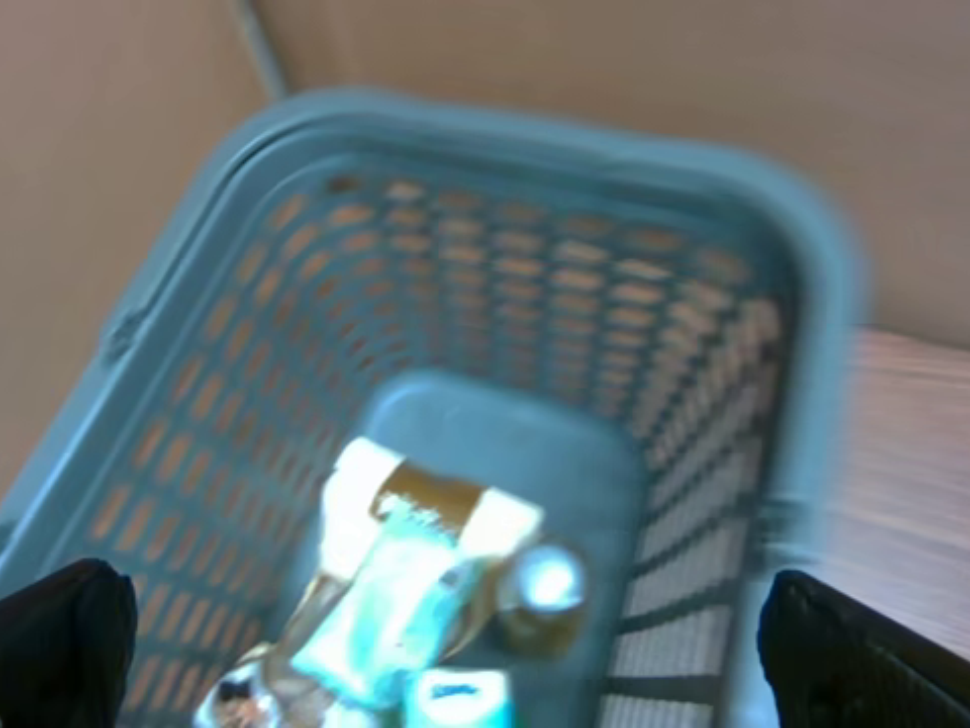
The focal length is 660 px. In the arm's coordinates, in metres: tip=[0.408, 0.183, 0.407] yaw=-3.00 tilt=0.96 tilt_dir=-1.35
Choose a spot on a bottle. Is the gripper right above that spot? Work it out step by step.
Bottle: pixel (544, 585)
Where the gripper would land: (497, 689)
Offset right in the picture: about 0.025 m
Offset up in the picture: about 0.040 m
Picture right, in the arm's axes = (cos(yaw), sin(yaw)) = (cos(-3.00), sin(-3.00)) = (-0.990, -0.141)
Picture up, in the arm's axes = (-sin(yaw), cos(yaw)) = (0.141, -0.990)
Move = offset right * picture right + offset up * picture up = 0.025 * (-0.990, -0.141) + 0.040 * (0.141, -0.990) = (-0.019, -0.043) m
New position = tip + move = (0.408, 0.183) + (-0.019, -0.043) = (0.389, 0.140) m
Distance to move = sqrt((-0.019)^2 + (-0.043)^2) = 0.047 m
Lined up (within 0.02 m)? 0.047 >= 0.02, so no
